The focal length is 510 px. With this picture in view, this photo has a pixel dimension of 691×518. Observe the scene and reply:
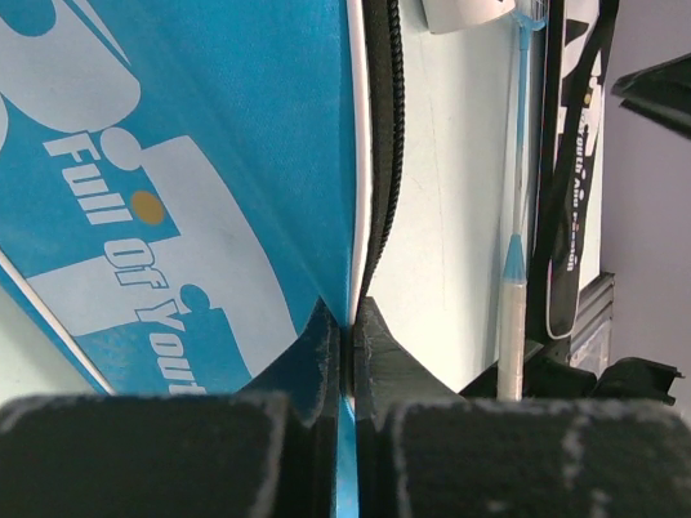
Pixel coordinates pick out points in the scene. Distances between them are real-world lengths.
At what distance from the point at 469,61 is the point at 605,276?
1.761ft

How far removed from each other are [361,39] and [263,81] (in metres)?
0.027

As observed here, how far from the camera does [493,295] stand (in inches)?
20.91

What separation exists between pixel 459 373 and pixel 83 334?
1.268 ft

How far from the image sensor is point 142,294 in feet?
0.581

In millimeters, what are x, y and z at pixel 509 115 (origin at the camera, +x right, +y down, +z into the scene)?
(163, -144, 494)

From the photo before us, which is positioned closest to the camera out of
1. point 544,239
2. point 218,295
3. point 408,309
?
point 218,295

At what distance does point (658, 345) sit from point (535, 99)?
526 millimetres

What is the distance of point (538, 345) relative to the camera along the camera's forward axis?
601mm

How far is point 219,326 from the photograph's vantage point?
0.173 metres

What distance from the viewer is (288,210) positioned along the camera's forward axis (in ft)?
0.412

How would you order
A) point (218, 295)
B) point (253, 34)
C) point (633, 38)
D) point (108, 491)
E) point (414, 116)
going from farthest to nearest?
point (633, 38) > point (414, 116) > point (218, 295) > point (253, 34) > point (108, 491)

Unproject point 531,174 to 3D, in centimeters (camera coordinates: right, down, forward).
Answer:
(20.5, -9.4, 54.9)

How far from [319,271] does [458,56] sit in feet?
1.170

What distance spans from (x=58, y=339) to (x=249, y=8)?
0.155 meters

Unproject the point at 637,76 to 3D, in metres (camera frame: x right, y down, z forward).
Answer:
(0.237, -0.148, 0.399)

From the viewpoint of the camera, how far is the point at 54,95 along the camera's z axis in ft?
0.495

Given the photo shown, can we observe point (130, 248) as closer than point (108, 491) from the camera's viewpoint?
No

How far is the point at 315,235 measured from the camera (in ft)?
0.399

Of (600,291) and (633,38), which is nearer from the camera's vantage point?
(633,38)

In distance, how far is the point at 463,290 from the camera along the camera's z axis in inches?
19.12

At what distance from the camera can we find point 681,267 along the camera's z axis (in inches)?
29.77

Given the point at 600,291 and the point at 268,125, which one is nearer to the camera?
the point at 268,125
